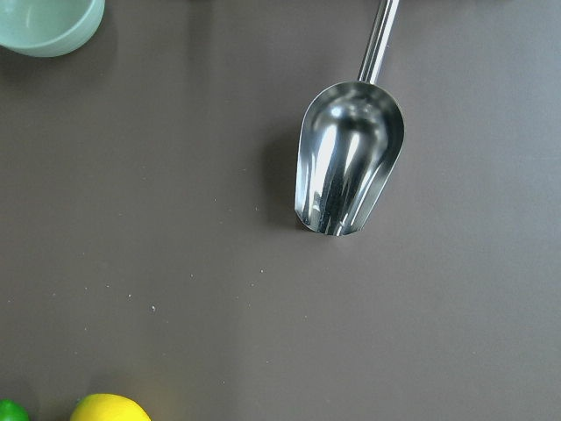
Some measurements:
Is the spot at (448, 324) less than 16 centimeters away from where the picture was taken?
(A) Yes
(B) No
(B) No
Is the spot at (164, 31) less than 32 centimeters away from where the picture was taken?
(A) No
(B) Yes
(A) No
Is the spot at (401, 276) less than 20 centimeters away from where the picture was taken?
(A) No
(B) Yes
(A) No
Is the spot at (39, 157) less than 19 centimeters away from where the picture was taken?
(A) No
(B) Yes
(A) No
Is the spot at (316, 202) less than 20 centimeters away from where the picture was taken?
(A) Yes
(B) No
(B) No
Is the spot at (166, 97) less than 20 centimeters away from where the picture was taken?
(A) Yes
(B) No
(B) No
